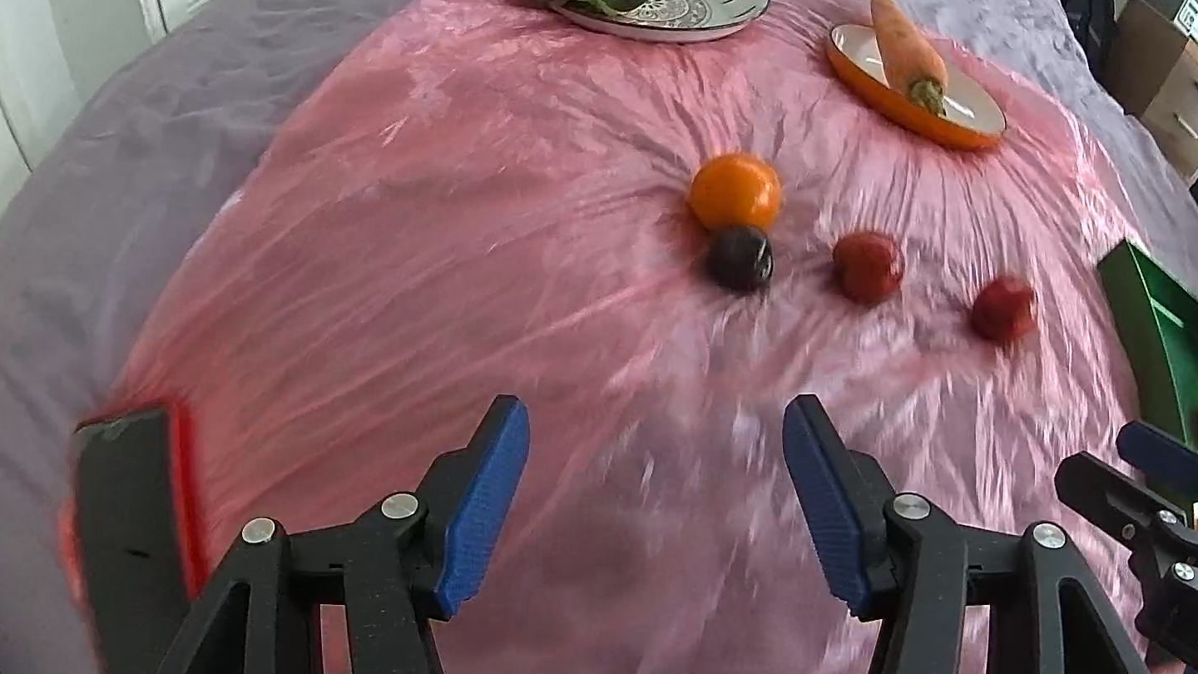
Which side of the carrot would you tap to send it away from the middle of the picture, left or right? Left
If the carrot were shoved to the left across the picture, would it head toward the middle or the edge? The middle
